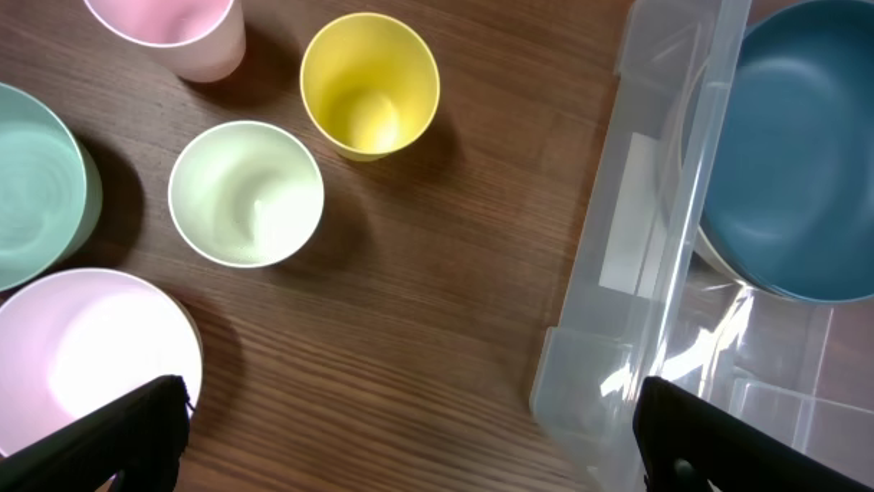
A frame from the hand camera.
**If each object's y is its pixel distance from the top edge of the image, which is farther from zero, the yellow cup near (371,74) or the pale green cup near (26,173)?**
the pale green cup

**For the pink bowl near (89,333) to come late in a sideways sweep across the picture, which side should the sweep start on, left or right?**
right

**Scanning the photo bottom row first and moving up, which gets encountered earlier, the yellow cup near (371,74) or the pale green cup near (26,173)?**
the pale green cup

